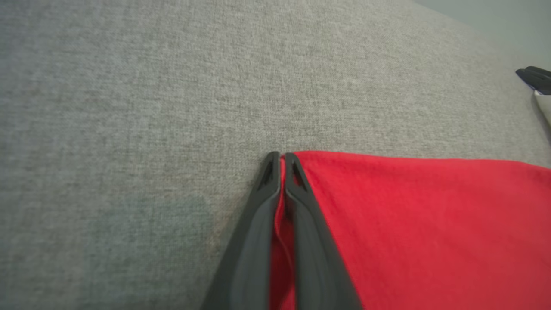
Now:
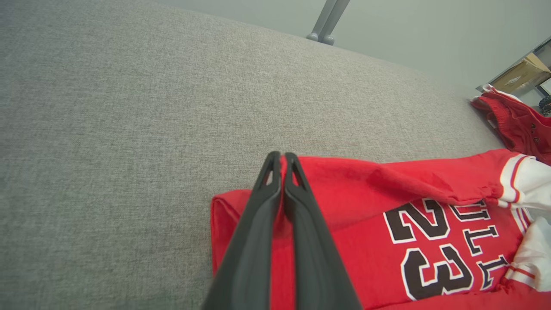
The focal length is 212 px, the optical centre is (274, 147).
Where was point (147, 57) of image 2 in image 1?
[119, 59]
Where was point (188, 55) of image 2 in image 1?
[207, 45]
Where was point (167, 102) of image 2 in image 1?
[166, 185]
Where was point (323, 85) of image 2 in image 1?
[442, 101]
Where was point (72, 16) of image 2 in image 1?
out of view
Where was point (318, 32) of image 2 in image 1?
out of view
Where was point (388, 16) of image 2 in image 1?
out of view
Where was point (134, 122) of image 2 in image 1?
[93, 255]
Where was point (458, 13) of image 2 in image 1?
out of view
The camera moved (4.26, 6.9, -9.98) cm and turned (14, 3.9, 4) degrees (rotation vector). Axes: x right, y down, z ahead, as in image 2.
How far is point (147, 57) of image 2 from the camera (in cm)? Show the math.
Same point in image 1: (119, 59)
Lens distortion: small
With the camera's turn undone = (119, 59) rotated by (-14, -3.9, -4) degrees = (103, 123)
Shift in y = 123 - 57 = 66 px
Pixels from centre = 123 - 147 = -24 px
Depth = (focal length * move down - pixels from centre * move ahead) / shift = (212 * 6.9 - (-24) * (-9.98)) / 66 = (1462.8 - 239.52) / 66 = 1223.28 / 66 = 18.5 cm
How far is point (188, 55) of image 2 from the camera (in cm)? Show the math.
Same point in image 1: (207, 45)
Lens distortion: small
With the camera's turn undone = (207, 45) rotated by (-14, -3.9, -4) degrees = (192, 106)
Shift in y = 106 - 55 = 51 px
Pixels from centre = 106 - 147 = -41 px
Depth = (focal length * move down - pixels from centre * move ahead) / shift = (212 * 6.9 - (-41) * (-9.98)) / 51 = (1462.8 - 409.18) / 51 = 1053.62 / 51 = 20.7 cm
